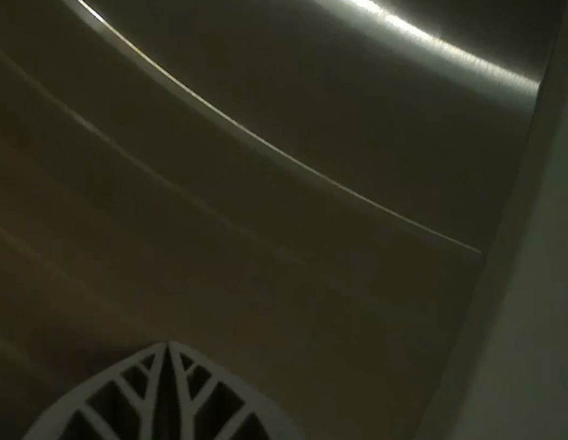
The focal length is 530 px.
sensor-to-steel @ 2,67 distance (mm) = 139
distance camera to pixel 99,221 (mm) = 145
pixel 76,221 camera depth (mm) = 142
front-most of pixel 152,263, pixel 363,331 = pixel 152,263
pixel 98,176 distance from viewpoint (mm) = 147
viewer distance to pixel 136,88 (mm) = 157
pixel 136,88 to the steel @ 2,67 straight line (mm) = 40
